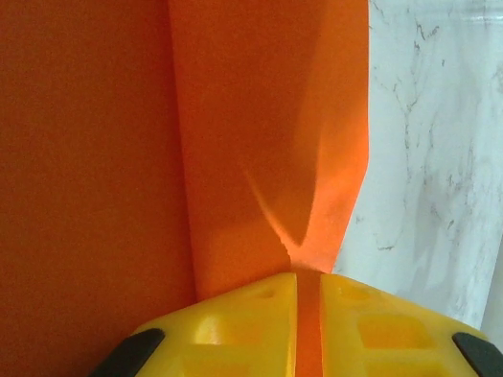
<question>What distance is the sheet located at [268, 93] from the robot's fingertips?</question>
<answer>51 mm</answer>
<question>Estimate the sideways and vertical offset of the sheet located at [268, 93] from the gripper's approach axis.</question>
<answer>left by 8 mm; up by 50 mm</answer>
